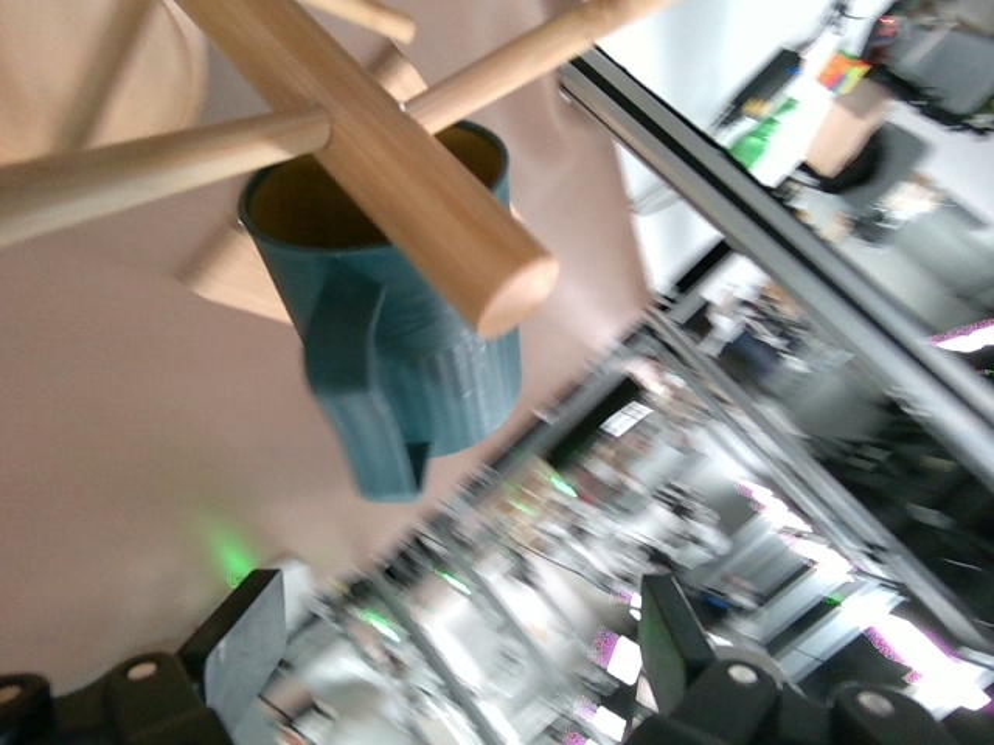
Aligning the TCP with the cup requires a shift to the left.
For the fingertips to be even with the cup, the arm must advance 25mm.
